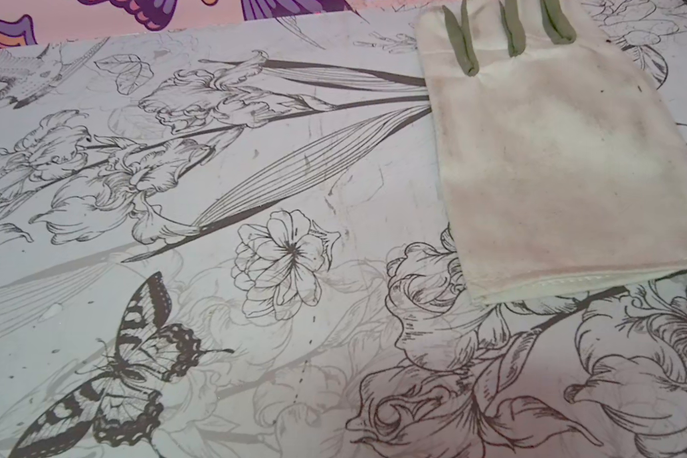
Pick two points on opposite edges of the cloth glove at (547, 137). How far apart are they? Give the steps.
Real size ≈ 12.9 cm
Edges: (438, 159), (668, 113)
Size in pixels = √((668 - 438)² + (159 - 113)²) = 235 px
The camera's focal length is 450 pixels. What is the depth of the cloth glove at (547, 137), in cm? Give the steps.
Depth = focal length × real size / size in pixels = 450 × 12.9 / 235 = 24.7 cm
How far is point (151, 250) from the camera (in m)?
0.241
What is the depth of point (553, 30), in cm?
31.4
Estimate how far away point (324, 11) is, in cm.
41.5
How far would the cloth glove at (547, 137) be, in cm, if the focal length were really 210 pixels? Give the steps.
Depth = focal length × real size / size in pixels = 210 × 12.9 / 235 = 11.5 cm
